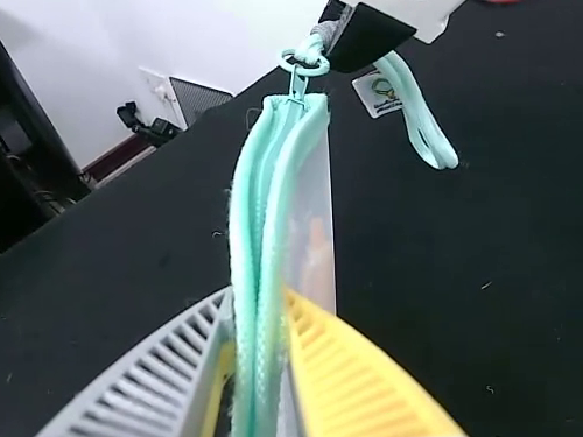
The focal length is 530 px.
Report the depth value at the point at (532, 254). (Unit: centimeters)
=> 38.0
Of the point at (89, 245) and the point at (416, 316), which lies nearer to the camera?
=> point at (416, 316)
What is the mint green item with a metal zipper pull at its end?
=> It is the zippered edge of a pouch with a clear plastic side.
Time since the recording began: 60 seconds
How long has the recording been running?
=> 60 seconds
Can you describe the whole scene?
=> A gripper with one grey finger and one yellow finger is closed around something held over a dark surface. A pale wall is in the background, with some dark equipment and cables on the left.
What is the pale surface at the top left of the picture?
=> It is a white wall.
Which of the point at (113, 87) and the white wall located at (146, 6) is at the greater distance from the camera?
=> point at (113, 87)
